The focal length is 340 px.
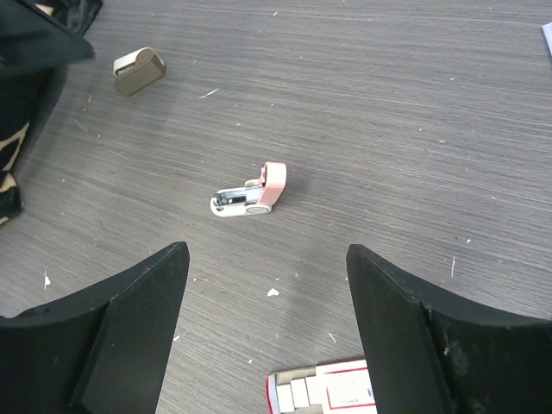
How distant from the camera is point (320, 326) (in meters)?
0.29

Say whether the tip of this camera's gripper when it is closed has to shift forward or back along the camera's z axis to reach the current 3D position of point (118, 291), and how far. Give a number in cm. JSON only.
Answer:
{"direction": "back", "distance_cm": 5.9}

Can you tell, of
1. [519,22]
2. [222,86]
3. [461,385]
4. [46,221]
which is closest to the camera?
[461,385]

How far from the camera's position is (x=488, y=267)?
26.4 cm

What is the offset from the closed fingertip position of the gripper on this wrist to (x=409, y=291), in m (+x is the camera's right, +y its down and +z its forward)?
(0.039, 0.004, -0.060)

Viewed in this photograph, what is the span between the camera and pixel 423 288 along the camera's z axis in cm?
9.2

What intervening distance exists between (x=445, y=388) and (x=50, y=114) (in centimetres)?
56.2

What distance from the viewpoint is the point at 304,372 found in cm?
27.9

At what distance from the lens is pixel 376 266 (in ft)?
0.37

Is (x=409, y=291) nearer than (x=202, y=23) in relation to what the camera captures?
Yes

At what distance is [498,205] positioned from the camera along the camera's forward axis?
27.3cm

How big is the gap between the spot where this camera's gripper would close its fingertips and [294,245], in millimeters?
170

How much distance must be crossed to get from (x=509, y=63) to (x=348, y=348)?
28.9 cm

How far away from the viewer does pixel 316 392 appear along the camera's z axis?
0.27m

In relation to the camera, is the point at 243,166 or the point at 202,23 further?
the point at 202,23

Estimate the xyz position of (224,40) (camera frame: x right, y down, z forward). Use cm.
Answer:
(-5.7, -20.9, 41.2)

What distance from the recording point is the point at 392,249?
0.29m

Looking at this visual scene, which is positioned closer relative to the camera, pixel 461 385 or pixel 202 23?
pixel 461 385

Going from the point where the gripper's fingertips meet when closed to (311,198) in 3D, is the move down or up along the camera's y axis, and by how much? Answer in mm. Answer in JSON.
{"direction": "up", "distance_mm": 29}

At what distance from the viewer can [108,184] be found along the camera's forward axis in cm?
40.7

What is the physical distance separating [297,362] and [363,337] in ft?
0.60

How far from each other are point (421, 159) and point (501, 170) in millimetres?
63

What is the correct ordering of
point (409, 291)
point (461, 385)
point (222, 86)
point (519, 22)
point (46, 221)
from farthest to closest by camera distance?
point (46, 221) → point (222, 86) → point (519, 22) → point (409, 291) → point (461, 385)

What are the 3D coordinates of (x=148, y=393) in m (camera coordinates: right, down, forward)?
(-0.038, 0.057, 0.105)

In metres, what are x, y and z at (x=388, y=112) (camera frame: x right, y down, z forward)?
(0.112, -0.094, 0.323)

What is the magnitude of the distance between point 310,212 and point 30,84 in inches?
16.26

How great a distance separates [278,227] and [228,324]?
0.10 m
